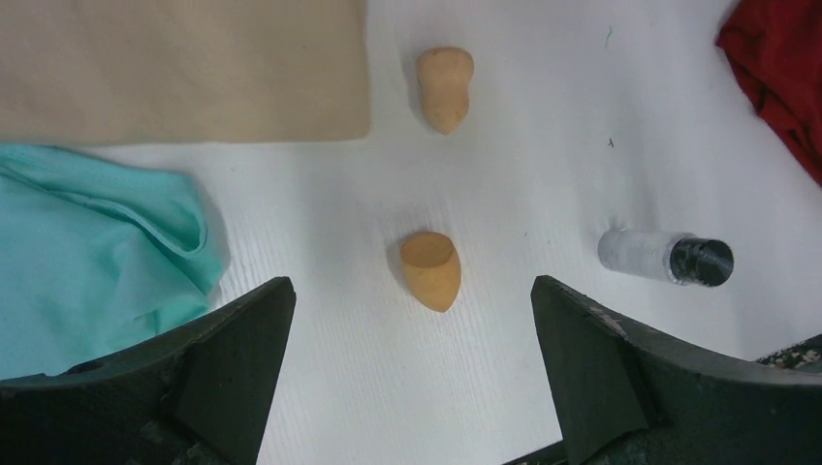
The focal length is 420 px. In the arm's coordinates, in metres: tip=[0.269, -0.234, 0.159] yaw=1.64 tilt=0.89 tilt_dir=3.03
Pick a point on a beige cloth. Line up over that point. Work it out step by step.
Beige cloth: pixel (127, 72)
Going straight down, the gripper lands at: (368, 259)
Offset right in the image ≈ -0.142 m
Offset up in the image ≈ 0.113 m
Image right, in the arm's axes = (cos(yaw), sin(yaw)) = (cos(1.64), sin(1.64)) = (-0.069, 0.998)
Image up, in the arm's axes = (-sin(yaw), cos(yaw)) = (-0.998, -0.069)
Move = offset right × image right + offset up × image up = -0.142 × (-0.069, 0.998) + 0.113 × (-0.998, -0.069) = (-0.103, -0.150) m
Goal = tip + move = (0.269, -0.234) + (-0.103, -0.150) = (0.166, -0.384) m
Length of the move = √((-0.103)² + (-0.150)²) = 0.182 m
Lined up already (within 0.02 m)? 0.182 ≥ 0.02, so no
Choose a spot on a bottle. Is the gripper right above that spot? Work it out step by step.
Bottle: pixel (680, 259)
Going straight down, the gripper lands at: (368, 259)
Offset right in the image ≈ 0.186 m
Offset up in the image ≈ 0.000 m
Image right, in the arm's axes = (cos(yaw), sin(yaw)) = (cos(1.64), sin(1.64)) = (-0.069, 0.998)
Image up, in the arm's axes = (-sin(yaw), cos(yaw)) = (-0.998, -0.069)
Move = offset right × image right + offset up × image up = 0.186 × (-0.069, 0.998) + 0.000 × (-0.998, -0.069) = (-0.013, 0.186) m
Goal = tip + move = (0.269, -0.234) + (-0.013, 0.186) = (0.256, -0.048) m
Length of the move = √((-0.013)² + 0.186²) = 0.186 m
Lined up (within 0.02 m)? 0.186 ≥ 0.02, so no
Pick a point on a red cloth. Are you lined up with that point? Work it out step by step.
Red cloth: pixel (769, 41)
Going straight down, the gripper lands at: (368, 259)
Offset right in the image ≈ 0.323 m
Offset up in the image ≈ 0.170 m
Image right, in the arm's axes = (cos(yaw), sin(yaw)) = (cos(1.64), sin(1.64)) = (-0.069, 0.998)
Image up, in the arm's axes = (-sin(yaw), cos(yaw)) = (-0.998, -0.069)
Move = offset right × image right + offset up × image up = 0.323 × (-0.069, 0.998) + 0.170 × (-0.998, -0.069) = (-0.192, 0.311) m
Goal = tip + move = (0.269, -0.234) + (-0.192, 0.311) = (0.077, 0.077) m
Length of the move = √((-0.192)² + 0.311²) = 0.365 m
Lined up (within 0.02 m)? 0.365 ≥ 0.02, so no
